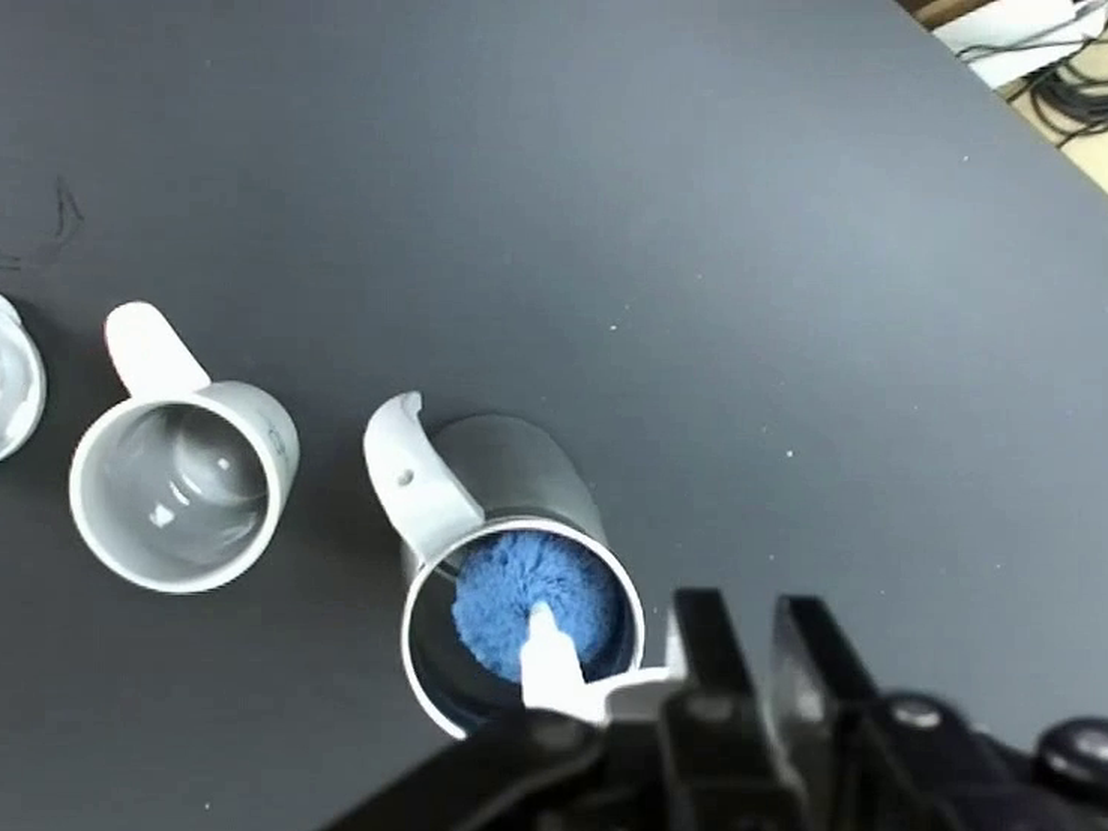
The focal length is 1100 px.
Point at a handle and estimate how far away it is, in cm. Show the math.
Location: (159, 370)
Edge pixels: (114, 311), (176, 394)
Size in the image = sqrt((176 - 114)^2 + (394 - 311)^2) = 104 px
Actual size: about 4.4 cm
Distance from the camera = focal length * actual size / size in the image = 1100 * 4.4 / 104 = 46.5 cm
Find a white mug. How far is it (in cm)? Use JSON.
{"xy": [185, 456], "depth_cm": 57.1}
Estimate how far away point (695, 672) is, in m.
0.143
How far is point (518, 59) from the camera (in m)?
0.547
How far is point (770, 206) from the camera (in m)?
0.576
